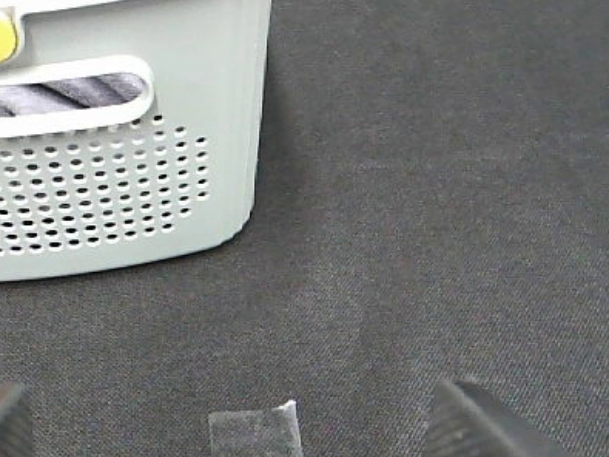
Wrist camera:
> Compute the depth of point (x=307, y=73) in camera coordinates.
around 55.6 cm
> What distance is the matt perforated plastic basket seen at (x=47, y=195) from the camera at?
around 36.5 cm
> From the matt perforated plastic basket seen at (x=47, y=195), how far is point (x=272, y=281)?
around 13.7 cm
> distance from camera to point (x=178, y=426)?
around 37.5 cm
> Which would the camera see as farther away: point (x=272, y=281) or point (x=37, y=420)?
point (x=272, y=281)
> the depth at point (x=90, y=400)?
around 37.9 cm
